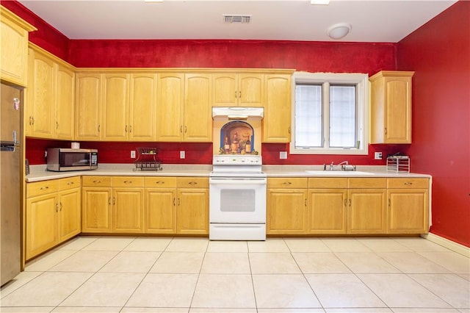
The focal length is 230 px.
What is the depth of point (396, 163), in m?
3.725
